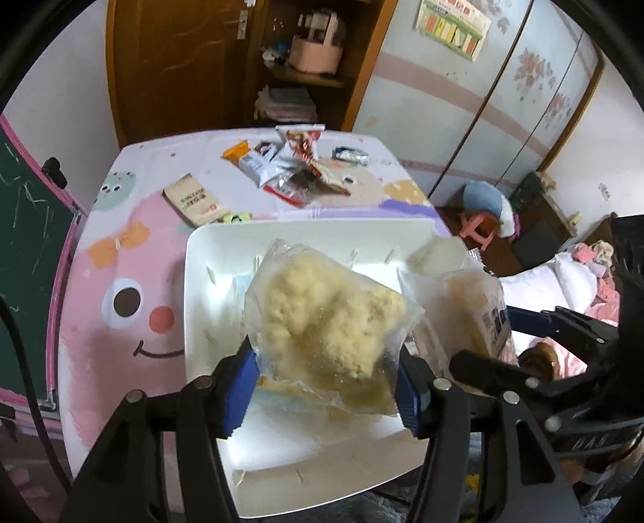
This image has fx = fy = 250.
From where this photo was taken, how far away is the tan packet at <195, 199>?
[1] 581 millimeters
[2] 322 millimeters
2

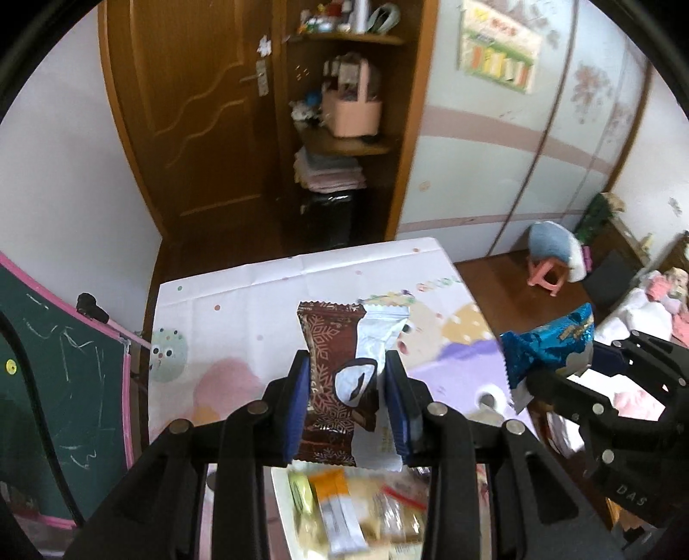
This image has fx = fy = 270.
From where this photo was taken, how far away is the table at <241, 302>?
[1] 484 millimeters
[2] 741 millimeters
1

